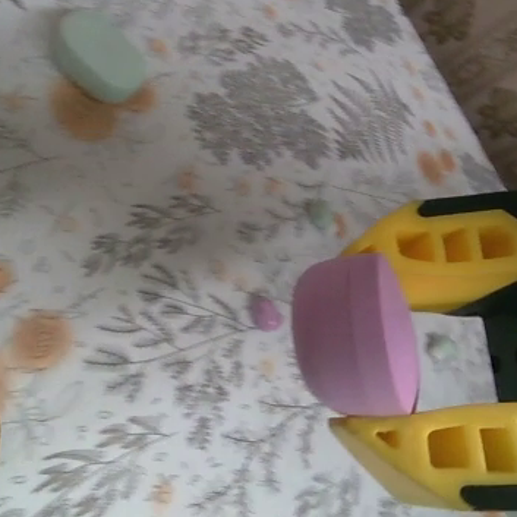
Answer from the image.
1. If this photo were cropped to just its left half, would most of the mint-green oval case at (98,56) survive the crop?
yes
2. If the camera pans steadily, which direction, right or left, keeps the mint-green oval case at (98,56) in view the longest?
left
